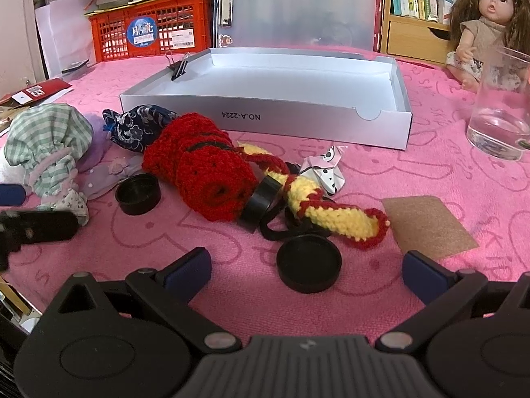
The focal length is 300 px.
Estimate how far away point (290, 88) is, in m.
0.37
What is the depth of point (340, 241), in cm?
17.1
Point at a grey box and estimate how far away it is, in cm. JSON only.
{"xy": [340, 97], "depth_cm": 34.8}
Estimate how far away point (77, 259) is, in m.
0.15
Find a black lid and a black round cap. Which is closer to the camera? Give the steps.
Black lid: at (309, 262), depth ≈ 15.3 cm
Black round cap: at (138, 194), depth ≈ 19.0 cm
Comparison: 15.3 < 19.0
Closer to the camera: black lid
